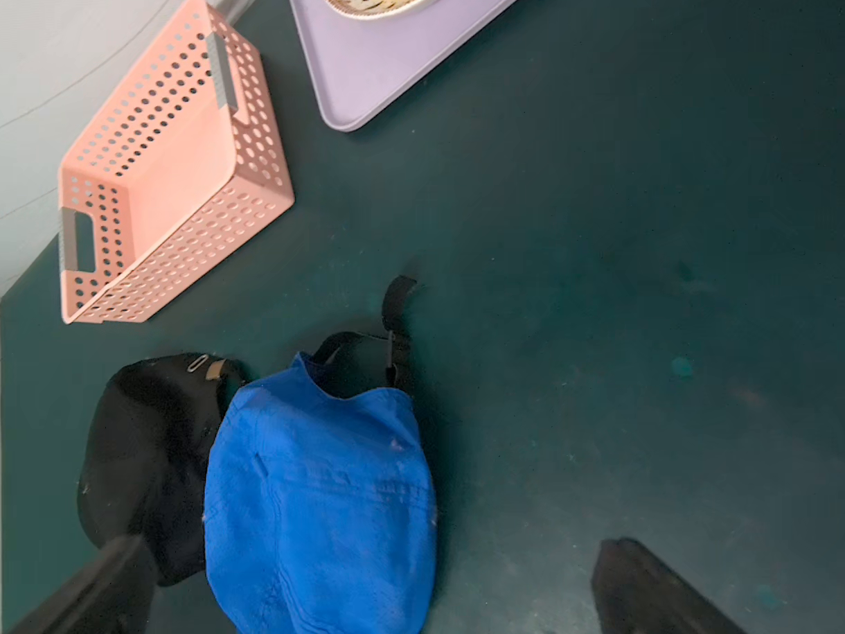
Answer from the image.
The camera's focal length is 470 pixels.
[request] Which way would a fan aimed from the black strap at (402, 287) at the black cap at (157, 411) push the air, right or left as seen by the camera?
[reply] left
[request] To slide the black strap at (402, 287) horizontally in the image until it touches the black cap at (157, 411), which way does the black strap at (402, 287) move, right or left?
[reply] left
